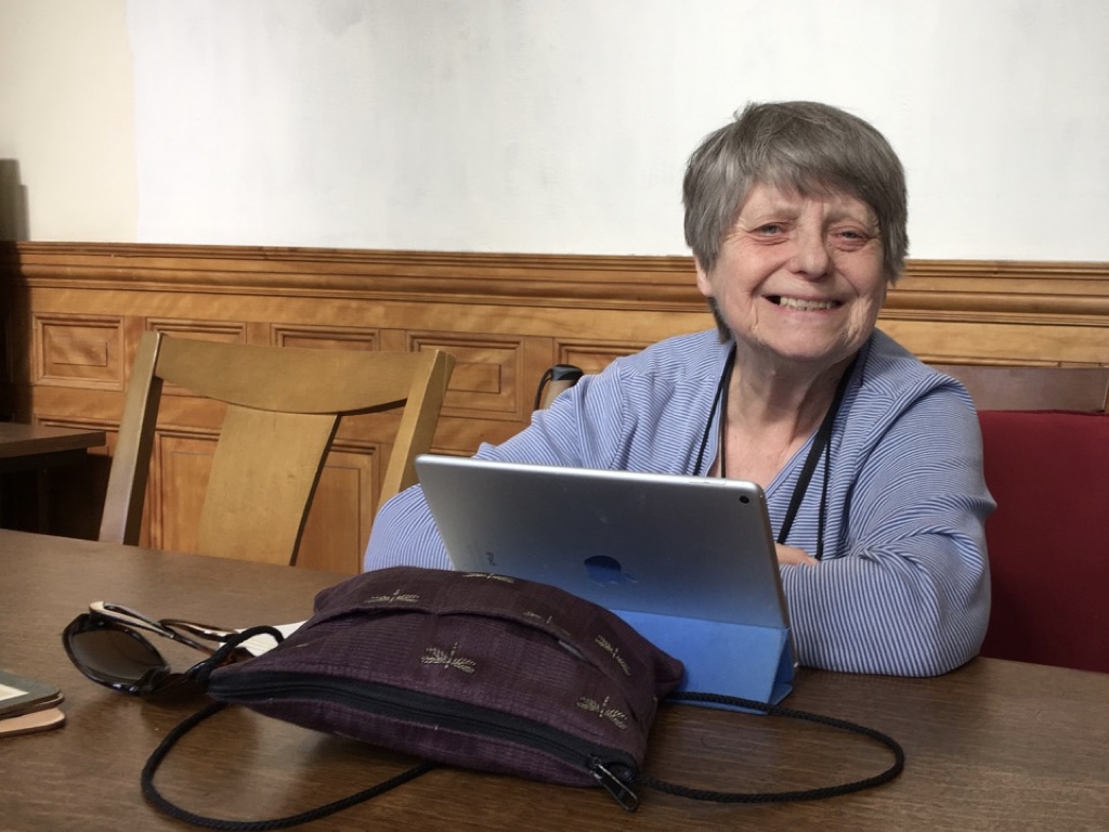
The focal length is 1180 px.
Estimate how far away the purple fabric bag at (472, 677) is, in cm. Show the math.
Endpoints: (218, 668), (641, 773)
True size ≈ 26.6 cm
Size in the image = sqrt((641 - 218)^2 + (773 - 668)^2) = 436 px
Distance = focal length * true size / size in the image = 1180 * 26.6 / 436 = 72.0 cm
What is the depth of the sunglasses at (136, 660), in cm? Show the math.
Endpoints: (62, 644), (236, 632)
True size ≈ 12.8 cm
Size in the image = sqrt((236 - 62)^2 + (644 - 632)^2) = 174 px
Distance = focal length * true size / size in the image = 1180 * 12.8 / 174 = 86.8 cm
